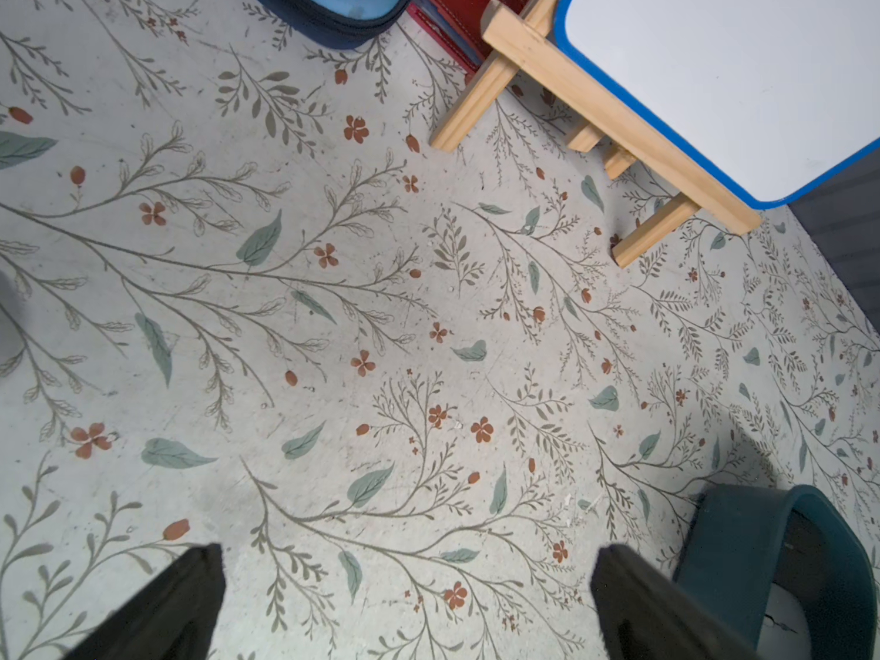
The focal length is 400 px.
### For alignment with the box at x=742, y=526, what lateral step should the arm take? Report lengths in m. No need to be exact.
0.26 metres to the right.

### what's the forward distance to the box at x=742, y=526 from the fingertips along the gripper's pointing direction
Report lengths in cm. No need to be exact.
15 centimetres.

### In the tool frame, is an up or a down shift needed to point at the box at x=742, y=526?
Down.

